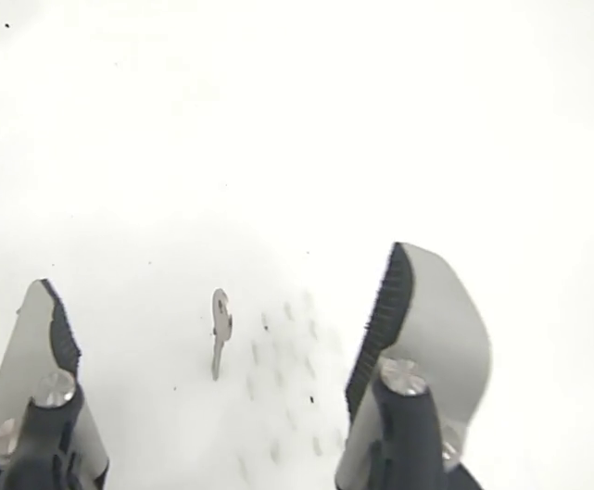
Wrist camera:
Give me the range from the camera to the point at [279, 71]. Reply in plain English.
Seen from the camera, the point at [279, 71] lies at a depth of 0.225 meters.

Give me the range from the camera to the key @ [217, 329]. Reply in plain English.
Seen from the camera, the key @ [217, 329] lies at a depth of 0.171 meters.

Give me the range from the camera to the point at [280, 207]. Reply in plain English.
Seen from the camera, the point at [280, 207] lies at a depth of 0.202 meters.

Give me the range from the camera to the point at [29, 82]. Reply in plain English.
Seen from the camera, the point at [29, 82] lies at a depth of 0.172 meters.

